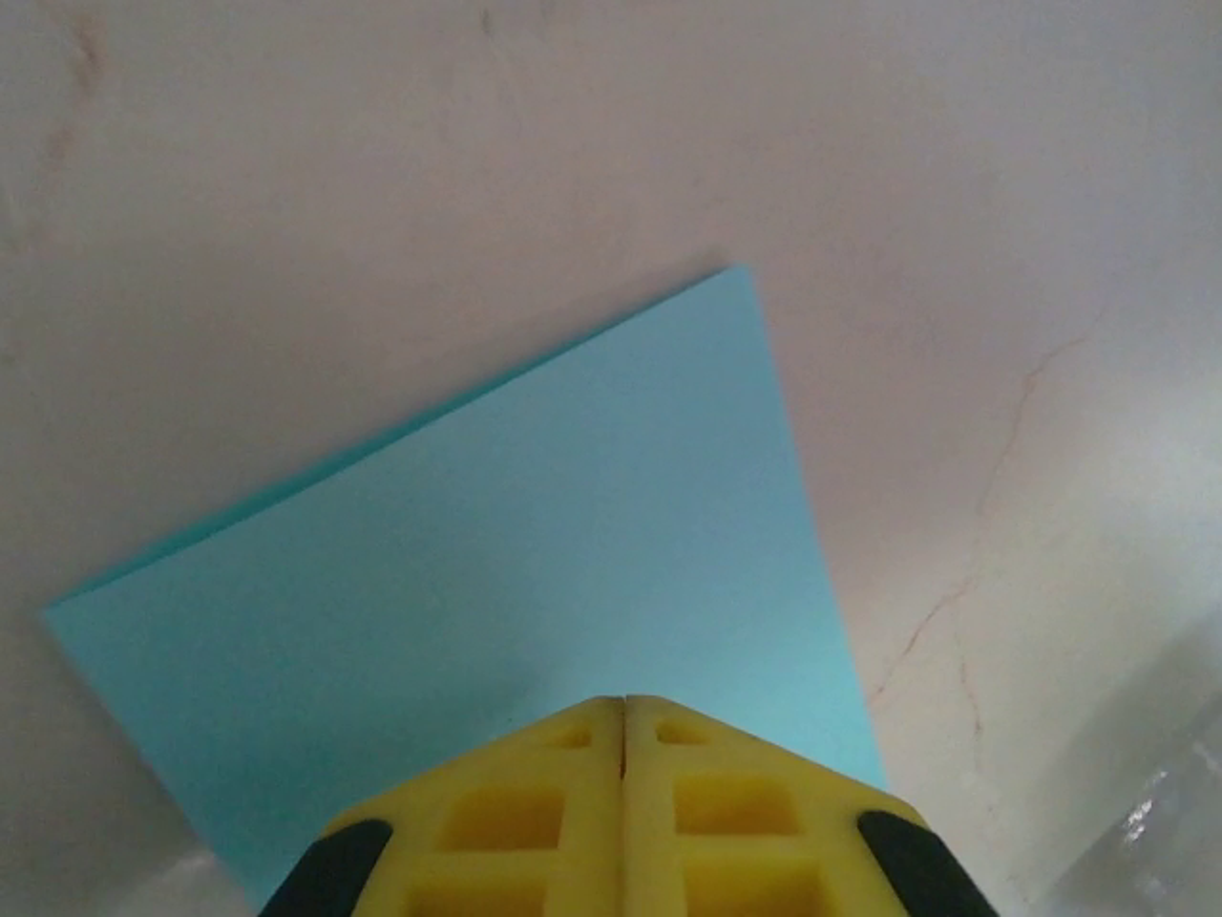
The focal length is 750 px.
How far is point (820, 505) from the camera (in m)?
0.134
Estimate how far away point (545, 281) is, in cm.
10.3
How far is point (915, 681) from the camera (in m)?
0.154
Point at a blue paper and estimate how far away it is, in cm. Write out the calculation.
Position in the image: (596, 530)
Edge pixels: (112, 711), (810, 525)
Span in the image = √((810 - 112)² + (711 - 525)²) = 722 px
Actual span ≈ 10.5 cm
Distance from the camera = focal length × actual span / span in the image = 750 × 10.5 / 722 = 10.9 cm
